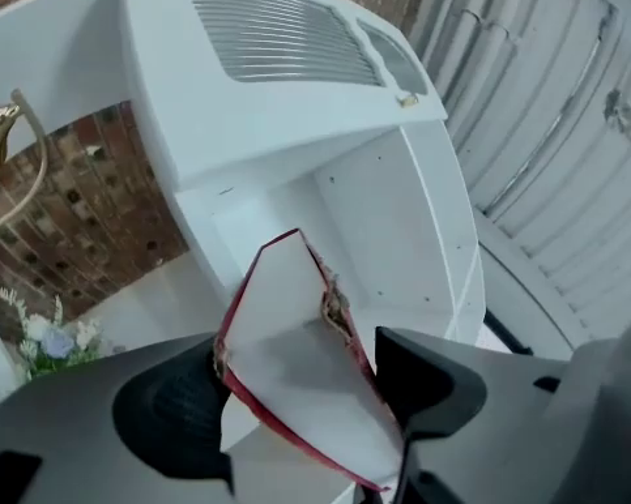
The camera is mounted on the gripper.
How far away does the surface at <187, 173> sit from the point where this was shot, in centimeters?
Approx. 10 centimeters
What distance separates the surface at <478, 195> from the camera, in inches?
Approx. 52 inches
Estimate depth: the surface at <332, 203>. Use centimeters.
Approx. 48 centimeters
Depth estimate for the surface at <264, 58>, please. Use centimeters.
Approx. 13 centimeters
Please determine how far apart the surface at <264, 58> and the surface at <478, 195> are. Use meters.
Approx. 1.84 meters
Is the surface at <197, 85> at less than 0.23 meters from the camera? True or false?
True
